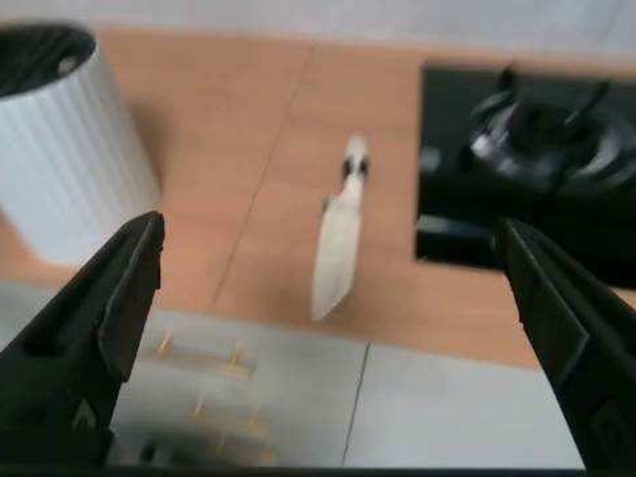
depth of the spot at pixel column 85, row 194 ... 15.7 inches
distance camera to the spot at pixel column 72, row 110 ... 13.8 inches
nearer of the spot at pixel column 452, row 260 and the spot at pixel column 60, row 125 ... the spot at pixel column 60, row 125
